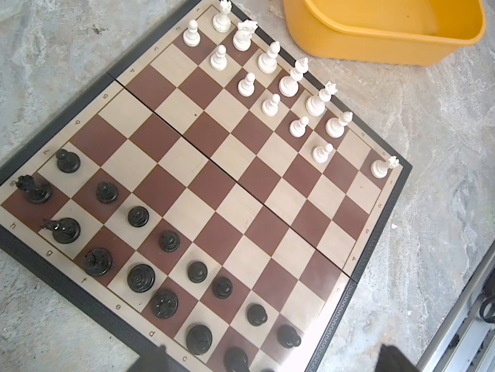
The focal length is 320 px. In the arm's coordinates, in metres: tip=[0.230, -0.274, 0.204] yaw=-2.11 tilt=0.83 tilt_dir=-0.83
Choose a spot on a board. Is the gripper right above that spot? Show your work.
Board: at (225, 190)
Spot straight below the gripper: (200, 320)
Offset right in the picture ~ 0.016 m
Offset up in the picture ~ 0.100 m
Picture right, in the arm's axes = (cos(yaw), sin(yaw)) = (cos(-2.11), sin(-2.11)) = (-0.513, -0.858)
Picture up, in the arm's axes = (-sin(yaw), cos(yaw)) = (0.858, -0.513)
Move = offset right * picture right + offset up * picture up = 0.016 * (-0.513, -0.858) + 0.100 * (0.858, -0.513) = (0.078, -0.065) m
Goal = tip + move = (0.230, -0.274) + (0.078, -0.065) = (0.308, -0.339) m
Length of the move = sqrt(0.078**2 + (-0.065)**2) = 0.102 m
Lined up (within 0.02 m)? 0.102 >= 0.02, so no
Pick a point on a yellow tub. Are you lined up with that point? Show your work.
Yellow tub: at (367, 43)
Spot straight below the gripper: (200, 320)
Offset right in the picture ~ 0.154 m
Offset up in the picture ~ 0.253 m
Picture right, in the arm's axes = (cos(yaw), sin(yaw)) = (cos(-2.11), sin(-2.11)) = (-0.513, -0.858)
Picture up, in the arm's axes = (-sin(yaw), cos(yaw)) = (0.858, -0.513)
Move = offset right * picture right + offset up * picture up = 0.154 * (-0.513, -0.858) + 0.253 * (0.858, -0.513) = (0.138, -0.262) m
Goal = tip + move = (0.230, -0.274) + (0.138, -0.262) = (0.368, -0.536) m
Length of the move = sqrt(0.138**2 + (-0.262)**2) = 0.296 m
Lined up (within 0.02 m)? 0.296 >= 0.02, so no
